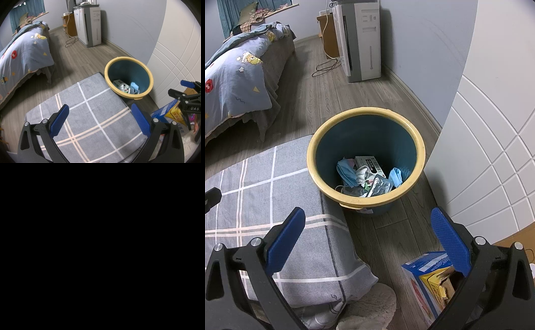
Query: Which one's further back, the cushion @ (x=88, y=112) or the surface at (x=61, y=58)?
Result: the surface at (x=61, y=58)
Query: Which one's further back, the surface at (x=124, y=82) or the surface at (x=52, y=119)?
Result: the surface at (x=124, y=82)
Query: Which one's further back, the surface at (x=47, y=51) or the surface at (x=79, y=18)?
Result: the surface at (x=79, y=18)
